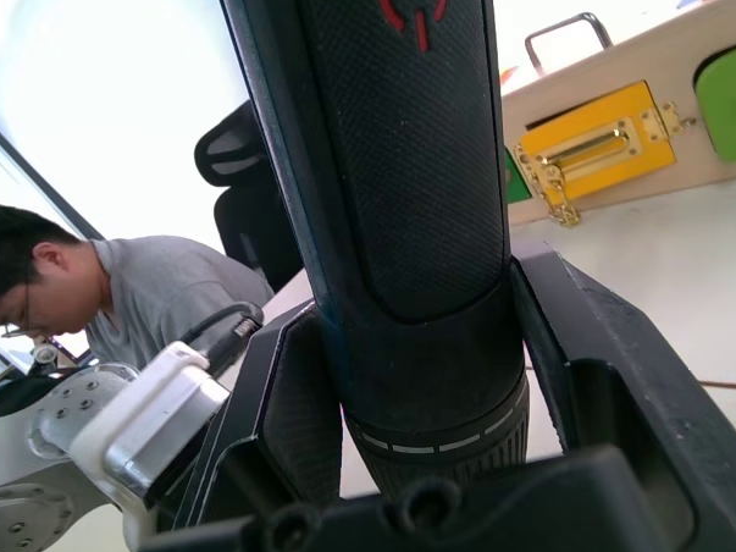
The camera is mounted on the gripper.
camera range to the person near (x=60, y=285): 33.6 in
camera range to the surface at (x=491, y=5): 2.5 in
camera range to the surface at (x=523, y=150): 15.3 in
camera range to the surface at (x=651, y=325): 2.5 in
